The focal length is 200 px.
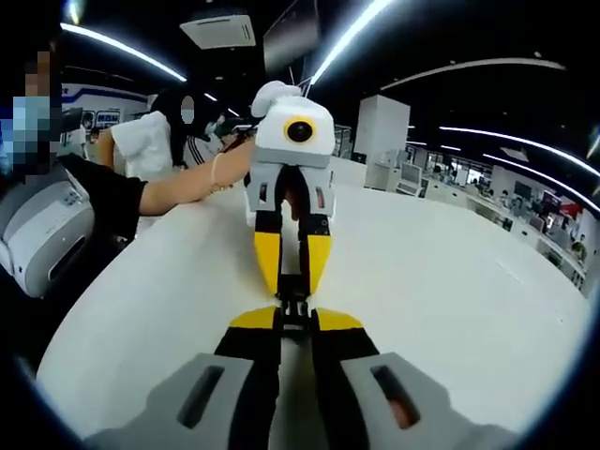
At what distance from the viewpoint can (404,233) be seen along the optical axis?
317 mm

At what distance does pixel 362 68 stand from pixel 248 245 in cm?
450.6

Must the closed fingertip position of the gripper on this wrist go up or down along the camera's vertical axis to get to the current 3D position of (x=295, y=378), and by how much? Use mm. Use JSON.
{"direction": "down", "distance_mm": 41}

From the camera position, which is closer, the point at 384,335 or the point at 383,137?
the point at 384,335

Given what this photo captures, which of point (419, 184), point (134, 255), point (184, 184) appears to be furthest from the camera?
point (419, 184)

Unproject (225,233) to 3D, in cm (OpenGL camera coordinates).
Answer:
(-10.7, -1.3, -27.3)

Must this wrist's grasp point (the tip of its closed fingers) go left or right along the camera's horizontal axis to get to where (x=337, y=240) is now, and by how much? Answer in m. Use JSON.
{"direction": "right", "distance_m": 0.042}

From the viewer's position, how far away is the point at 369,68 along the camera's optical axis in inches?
115.24

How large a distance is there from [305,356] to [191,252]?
0.18 meters

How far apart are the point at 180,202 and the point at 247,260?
21.9 centimetres

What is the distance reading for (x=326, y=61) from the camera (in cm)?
268.9

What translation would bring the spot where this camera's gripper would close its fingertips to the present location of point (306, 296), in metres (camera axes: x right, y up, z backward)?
(-0.006, -0.006, -0.035)

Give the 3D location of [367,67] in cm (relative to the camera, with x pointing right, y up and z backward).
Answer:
(138.1, 321.3, -292.2)

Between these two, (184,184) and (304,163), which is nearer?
(304,163)

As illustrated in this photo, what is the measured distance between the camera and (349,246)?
0.26m

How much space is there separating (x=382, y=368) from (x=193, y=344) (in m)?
0.13

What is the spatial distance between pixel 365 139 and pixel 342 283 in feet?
16.54

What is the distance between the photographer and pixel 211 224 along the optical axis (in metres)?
0.29

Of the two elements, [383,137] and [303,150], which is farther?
[383,137]

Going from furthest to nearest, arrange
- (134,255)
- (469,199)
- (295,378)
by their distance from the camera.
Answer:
(469,199) > (134,255) > (295,378)

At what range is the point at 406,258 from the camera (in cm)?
23.9

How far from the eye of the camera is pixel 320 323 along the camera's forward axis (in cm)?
9.6

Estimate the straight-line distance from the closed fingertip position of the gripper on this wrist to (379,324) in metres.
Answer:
0.06

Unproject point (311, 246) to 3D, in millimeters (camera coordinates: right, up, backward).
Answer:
(11, -19, -177)

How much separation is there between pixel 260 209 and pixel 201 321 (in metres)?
0.12

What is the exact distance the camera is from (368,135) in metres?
4.30

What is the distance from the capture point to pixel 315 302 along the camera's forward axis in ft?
0.54
